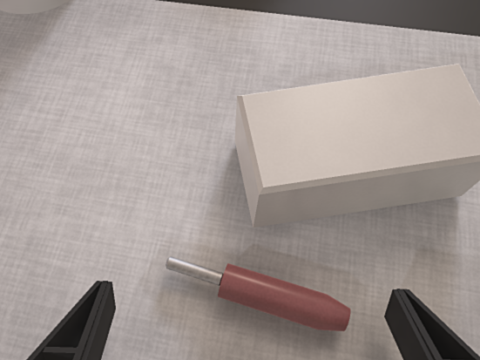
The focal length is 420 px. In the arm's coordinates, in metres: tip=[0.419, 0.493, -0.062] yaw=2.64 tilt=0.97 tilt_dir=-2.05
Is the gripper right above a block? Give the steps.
Block: pixel (358, 144)
Going straight down, the gripper lands at: (248, 301)
Error right in the image ≈ 0.030 m
Error up in the image ≈ 0.041 m
Image right, in the arm's axes = (cos(yaw), sin(yaw)) = (cos(2.64), sin(2.64)) = (-0.877, 0.481)
Image up, in the arm's axes = (-sin(yaw), cos(yaw)) = (-0.481, -0.877)
Move = error right × image right + error up × image up = 0.030 × (-0.877, 0.481) + 0.041 × (-0.481, -0.877) = (-0.046, -0.022) m
New position = tip + move = (0.419, 0.493) + (-0.046, -0.022) = (0.373, 0.471) m
Distance to move = √((-0.046)² + (-0.022)²) = 0.051 m
Lined up (within 0.02 m)? 0.051 ≥ 0.02, so no
